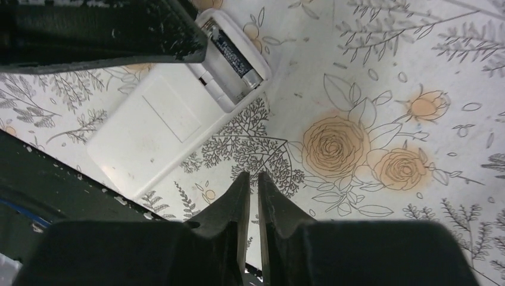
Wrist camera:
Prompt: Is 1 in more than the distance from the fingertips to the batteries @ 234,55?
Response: no

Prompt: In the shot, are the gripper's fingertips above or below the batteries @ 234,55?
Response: below

